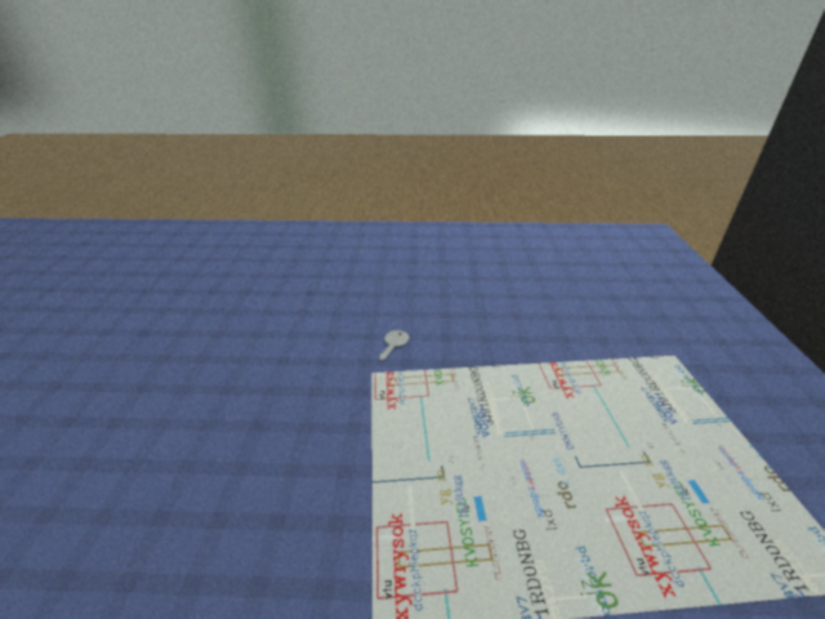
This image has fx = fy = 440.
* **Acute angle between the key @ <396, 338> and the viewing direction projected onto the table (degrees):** 17°
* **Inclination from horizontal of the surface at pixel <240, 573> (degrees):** 0°
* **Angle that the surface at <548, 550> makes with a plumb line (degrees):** 90°
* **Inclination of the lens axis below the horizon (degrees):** 35°
